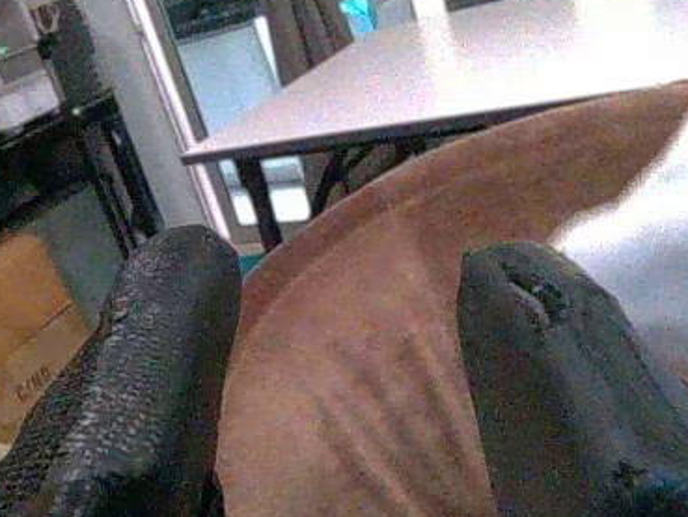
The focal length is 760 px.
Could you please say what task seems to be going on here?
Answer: Possibly reaching for or moving a brown chair
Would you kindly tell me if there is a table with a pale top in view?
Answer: Yes, there is a table with a pale top.
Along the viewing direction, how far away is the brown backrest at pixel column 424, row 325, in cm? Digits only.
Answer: 70.2
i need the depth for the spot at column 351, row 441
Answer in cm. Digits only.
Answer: 65.8
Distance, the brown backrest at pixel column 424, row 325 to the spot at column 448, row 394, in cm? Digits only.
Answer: 6.4
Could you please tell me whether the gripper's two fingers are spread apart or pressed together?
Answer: Spread apart
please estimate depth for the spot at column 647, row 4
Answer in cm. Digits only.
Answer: 105.8
